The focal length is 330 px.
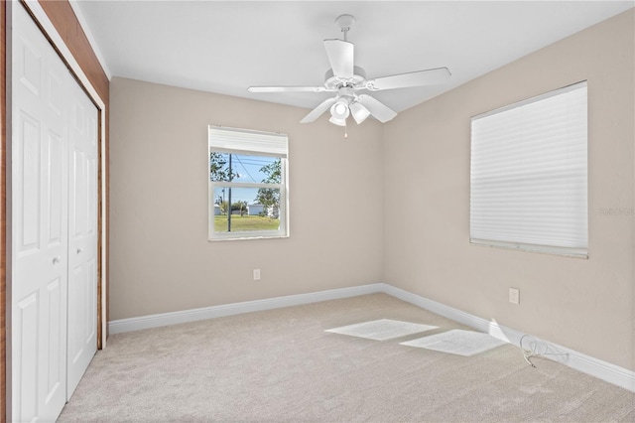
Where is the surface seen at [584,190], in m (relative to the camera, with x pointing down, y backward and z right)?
(-0.15, -2.39, 1.94)

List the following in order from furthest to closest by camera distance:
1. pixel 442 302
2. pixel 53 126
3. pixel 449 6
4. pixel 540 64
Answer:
1. pixel 442 302
2. pixel 540 64
3. pixel 449 6
4. pixel 53 126

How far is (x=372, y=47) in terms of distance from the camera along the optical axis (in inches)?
103

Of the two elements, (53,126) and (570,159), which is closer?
(53,126)

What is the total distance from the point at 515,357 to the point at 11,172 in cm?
329

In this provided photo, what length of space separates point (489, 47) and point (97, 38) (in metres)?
3.00

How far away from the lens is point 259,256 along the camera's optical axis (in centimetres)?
380

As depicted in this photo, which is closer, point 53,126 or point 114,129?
point 53,126

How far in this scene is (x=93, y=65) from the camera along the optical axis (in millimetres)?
2514

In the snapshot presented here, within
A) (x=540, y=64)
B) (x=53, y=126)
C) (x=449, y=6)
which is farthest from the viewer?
(x=540, y=64)

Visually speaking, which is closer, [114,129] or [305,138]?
[114,129]

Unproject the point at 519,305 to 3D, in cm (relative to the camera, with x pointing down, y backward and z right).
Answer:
(80, -281, 172)

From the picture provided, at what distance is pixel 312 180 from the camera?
4.09m

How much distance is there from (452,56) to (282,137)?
1.99 meters

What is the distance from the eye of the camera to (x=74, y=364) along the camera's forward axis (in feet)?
6.89

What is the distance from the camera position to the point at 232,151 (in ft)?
12.1

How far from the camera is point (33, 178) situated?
1.48 meters

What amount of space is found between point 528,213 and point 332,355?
2001 mm

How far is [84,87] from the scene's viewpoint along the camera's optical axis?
227cm

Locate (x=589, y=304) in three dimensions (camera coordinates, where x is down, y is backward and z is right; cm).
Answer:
(66, -234, 193)

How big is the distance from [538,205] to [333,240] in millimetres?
2262

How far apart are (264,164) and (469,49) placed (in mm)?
2362

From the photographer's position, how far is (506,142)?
2953 millimetres
